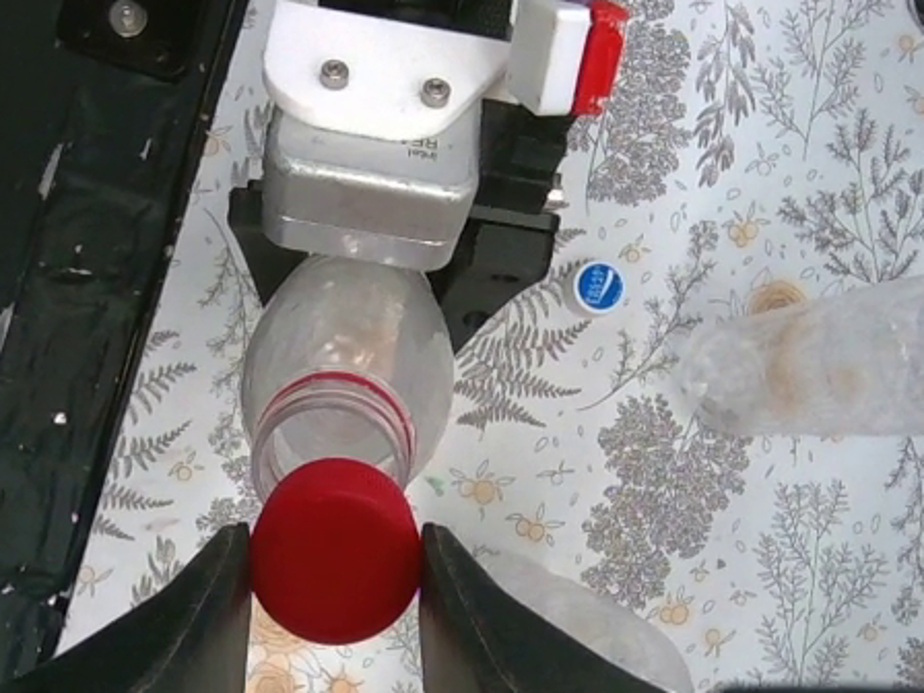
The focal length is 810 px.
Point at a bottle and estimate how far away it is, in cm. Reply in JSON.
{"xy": [902, 357], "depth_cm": 29.9}
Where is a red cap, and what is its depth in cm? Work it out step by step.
Position in the image: (337, 545)
Edges: (336, 458), (336, 642)
Size in the image = 642 - 458 = 184 px
Real size ≈ 3.4 cm
Distance = focal length · real size / size in the image = 810 · 3.4 / 184 = 15.0 cm
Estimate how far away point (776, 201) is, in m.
0.460
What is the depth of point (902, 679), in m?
0.467
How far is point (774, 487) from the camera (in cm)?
46.1
